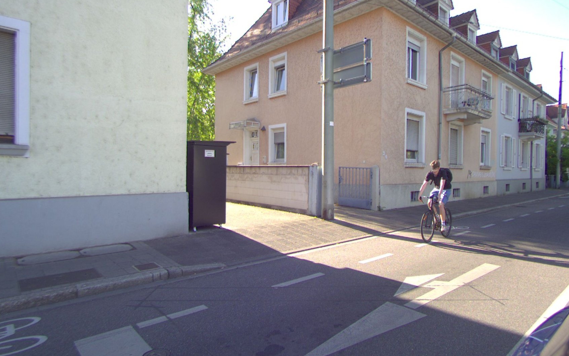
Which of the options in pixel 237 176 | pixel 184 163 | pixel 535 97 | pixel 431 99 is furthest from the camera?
pixel 535 97

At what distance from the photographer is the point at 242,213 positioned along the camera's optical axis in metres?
9.93

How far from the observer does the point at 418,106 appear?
45.7 ft

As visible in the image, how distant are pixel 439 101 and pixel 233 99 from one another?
10.7 m

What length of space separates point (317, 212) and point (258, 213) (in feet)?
5.78

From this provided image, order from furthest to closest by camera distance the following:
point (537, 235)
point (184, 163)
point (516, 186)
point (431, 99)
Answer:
point (516, 186), point (431, 99), point (537, 235), point (184, 163)

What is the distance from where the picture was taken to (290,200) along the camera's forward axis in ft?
35.5

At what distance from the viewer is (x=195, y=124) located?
27224 millimetres

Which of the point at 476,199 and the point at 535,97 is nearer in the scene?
the point at 476,199

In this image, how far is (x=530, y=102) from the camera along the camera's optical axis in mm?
25585

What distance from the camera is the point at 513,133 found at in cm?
2273

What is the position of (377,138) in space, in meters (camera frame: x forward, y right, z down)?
(12.37, 3.39, -1.39)

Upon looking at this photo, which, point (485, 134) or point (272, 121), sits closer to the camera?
point (272, 121)

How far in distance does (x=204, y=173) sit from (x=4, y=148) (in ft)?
11.6

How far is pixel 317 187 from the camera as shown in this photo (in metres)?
9.95

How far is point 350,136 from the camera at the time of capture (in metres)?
13.2

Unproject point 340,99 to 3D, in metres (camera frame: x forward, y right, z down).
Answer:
(13.58, 2.26, -3.05)

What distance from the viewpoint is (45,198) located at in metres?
5.38

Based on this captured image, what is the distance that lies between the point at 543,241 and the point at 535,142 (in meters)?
23.6

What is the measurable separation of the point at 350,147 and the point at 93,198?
965 centimetres

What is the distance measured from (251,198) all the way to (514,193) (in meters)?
17.9

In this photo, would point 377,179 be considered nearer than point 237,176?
Yes

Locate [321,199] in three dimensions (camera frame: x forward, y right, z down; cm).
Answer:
(1005, 110, 61)
